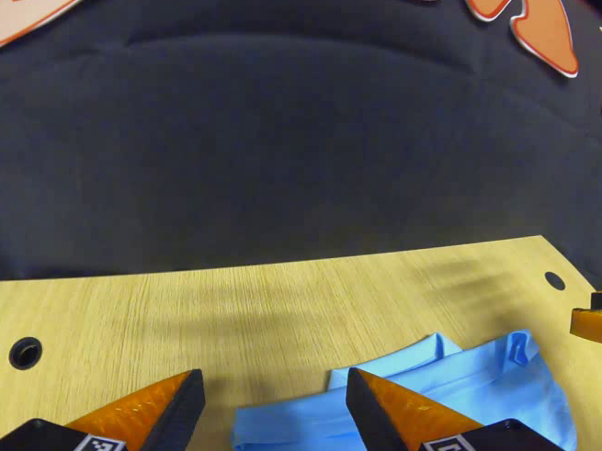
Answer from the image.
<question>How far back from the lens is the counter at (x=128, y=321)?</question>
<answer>Approximately 29.9 cm.</answer>
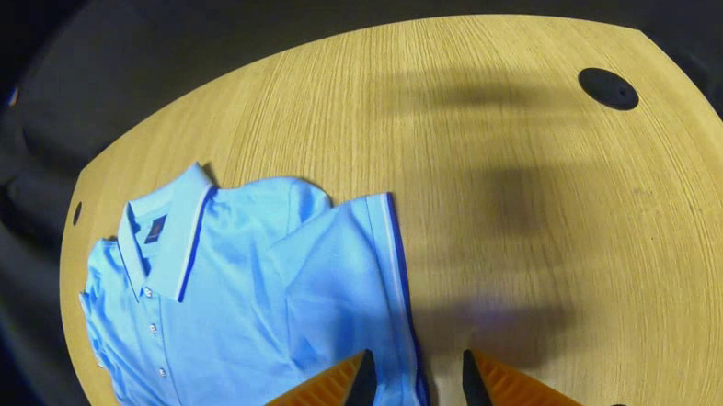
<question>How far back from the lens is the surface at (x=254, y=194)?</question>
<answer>Approximately 20.6 cm.</answer>
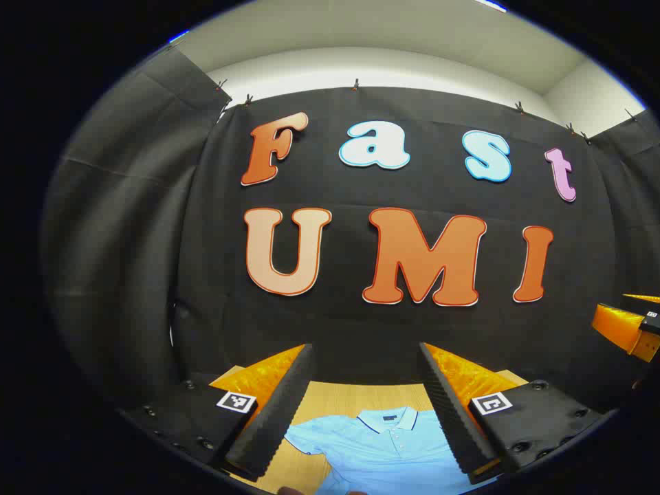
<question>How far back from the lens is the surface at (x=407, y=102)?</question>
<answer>Approximately 71.9 cm.</answer>
